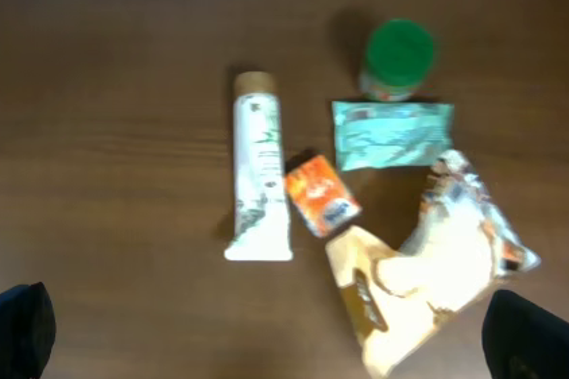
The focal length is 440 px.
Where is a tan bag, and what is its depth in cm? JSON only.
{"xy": [421, 270], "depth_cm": 40.6}
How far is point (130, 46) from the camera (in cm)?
57.8
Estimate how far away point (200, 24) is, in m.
0.58
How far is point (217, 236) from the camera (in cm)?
50.0
